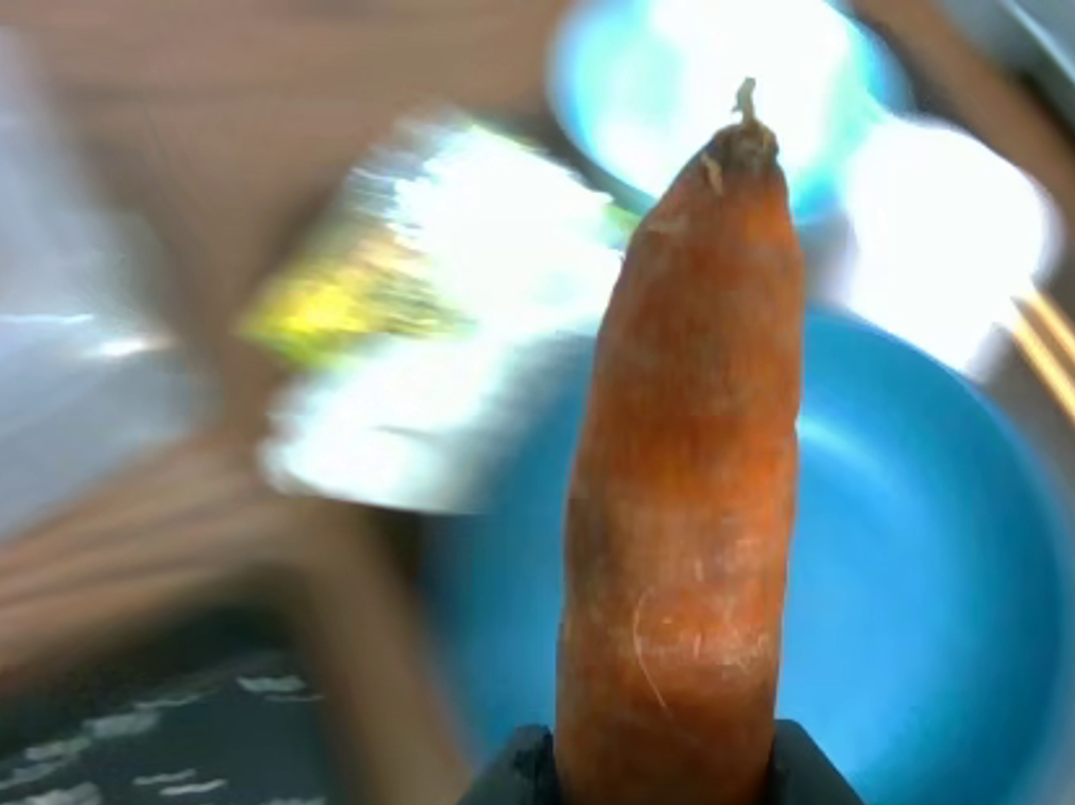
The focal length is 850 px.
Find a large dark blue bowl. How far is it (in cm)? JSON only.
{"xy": [936, 624], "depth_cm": 30.5}
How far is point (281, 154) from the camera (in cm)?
37.2
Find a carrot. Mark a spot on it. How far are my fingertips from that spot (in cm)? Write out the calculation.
Where the fingertips would meet: at (636, 767), depth ≈ 9.5 cm
Carrot: at (681, 481), depth ≈ 7.1 cm
Forward = object depth − fingertip depth = 7.1 − 9.5 = -2.4 cm
Right of the fingertips ≈ 0.4 cm
Down from the fingertips ≈ -3.3 cm
Straight-line distance = √(forward² + right² + down²) = √((-2.4)² + 0.4² + (-3.3)²) = 4.1 cm
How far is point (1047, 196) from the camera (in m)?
0.367
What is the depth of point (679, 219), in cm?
7.5
